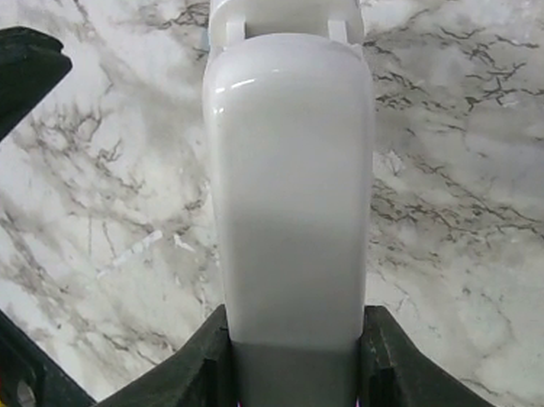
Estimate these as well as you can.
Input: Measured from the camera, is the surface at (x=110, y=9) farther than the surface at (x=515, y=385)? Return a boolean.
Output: True
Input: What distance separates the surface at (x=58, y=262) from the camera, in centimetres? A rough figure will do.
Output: Roughly 46 cm from the viewpoint.
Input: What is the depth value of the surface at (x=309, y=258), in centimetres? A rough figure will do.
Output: That's 10 cm.
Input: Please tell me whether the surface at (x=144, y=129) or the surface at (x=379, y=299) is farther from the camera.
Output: The surface at (x=144, y=129) is further away.
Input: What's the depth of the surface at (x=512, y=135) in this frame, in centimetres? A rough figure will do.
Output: I'd estimate 21 cm.
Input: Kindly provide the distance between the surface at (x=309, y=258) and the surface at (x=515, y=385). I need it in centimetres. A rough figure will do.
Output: Roughly 17 cm in a straight line.
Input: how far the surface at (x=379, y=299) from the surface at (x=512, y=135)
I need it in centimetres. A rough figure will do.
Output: Around 10 cm, point to point.
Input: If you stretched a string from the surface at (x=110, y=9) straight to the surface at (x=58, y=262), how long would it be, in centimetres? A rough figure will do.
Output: Around 20 cm.
